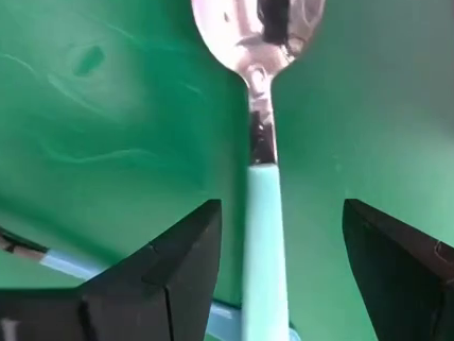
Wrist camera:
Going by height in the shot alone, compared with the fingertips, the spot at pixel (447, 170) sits higher.
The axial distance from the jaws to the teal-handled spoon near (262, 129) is 1.3 centimetres.
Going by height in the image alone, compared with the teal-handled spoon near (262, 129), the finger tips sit lower.
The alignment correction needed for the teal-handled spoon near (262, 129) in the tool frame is 0.9 centimetres to the left and 2.5 centimetres up.
